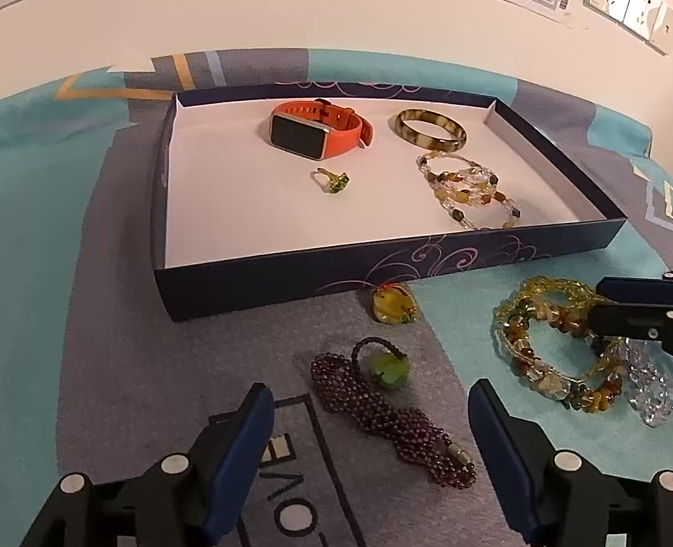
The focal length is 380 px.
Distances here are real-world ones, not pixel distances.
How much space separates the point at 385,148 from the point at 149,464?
24.6 centimetres

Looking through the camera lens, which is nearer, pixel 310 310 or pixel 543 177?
pixel 310 310

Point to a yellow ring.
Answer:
(394,305)

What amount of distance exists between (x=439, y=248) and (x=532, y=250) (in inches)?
2.81

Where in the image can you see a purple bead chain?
(398, 424)

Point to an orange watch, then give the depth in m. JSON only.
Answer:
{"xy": [319, 129], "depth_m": 0.227}

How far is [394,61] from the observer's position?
33.4cm

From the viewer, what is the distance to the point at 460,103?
1.048 ft

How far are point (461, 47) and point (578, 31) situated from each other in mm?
189

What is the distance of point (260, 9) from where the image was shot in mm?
278

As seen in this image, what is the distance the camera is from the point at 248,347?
0.149 m

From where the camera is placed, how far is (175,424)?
122mm

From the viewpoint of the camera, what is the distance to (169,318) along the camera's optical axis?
153 mm

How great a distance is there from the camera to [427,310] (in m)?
0.174

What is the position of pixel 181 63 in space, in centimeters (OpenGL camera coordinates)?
(-13.9, 18.5, -27.7)

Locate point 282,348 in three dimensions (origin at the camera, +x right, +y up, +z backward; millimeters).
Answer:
(-22, -30, -151)

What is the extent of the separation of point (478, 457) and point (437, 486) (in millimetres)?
21

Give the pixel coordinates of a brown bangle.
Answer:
(431, 129)

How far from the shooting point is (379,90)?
11.50 inches

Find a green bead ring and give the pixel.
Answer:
(388,369)

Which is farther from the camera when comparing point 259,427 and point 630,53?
point 630,53

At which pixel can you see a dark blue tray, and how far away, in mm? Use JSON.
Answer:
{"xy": [268, 279], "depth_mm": 151}

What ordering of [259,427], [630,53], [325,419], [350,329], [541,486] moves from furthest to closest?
1. [630,53]
2. [350,329]
3. [325,419]
4. [259,427]
5. [541,486]
